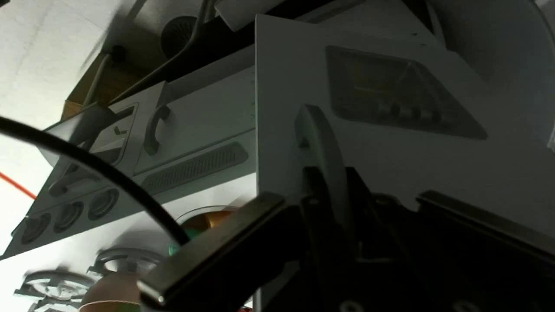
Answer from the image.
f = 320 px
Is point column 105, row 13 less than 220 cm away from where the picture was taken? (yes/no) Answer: yes
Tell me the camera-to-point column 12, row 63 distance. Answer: 128.3 cm
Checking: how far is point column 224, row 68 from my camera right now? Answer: 66.1 cm
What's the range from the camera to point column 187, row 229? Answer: 48.3 cm
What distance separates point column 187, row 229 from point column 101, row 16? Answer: 105.0 cm
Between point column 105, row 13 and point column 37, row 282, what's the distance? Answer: 96.9 cm
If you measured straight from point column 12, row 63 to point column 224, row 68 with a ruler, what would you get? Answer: 115.8 cm
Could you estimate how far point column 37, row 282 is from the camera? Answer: 56.1 cm
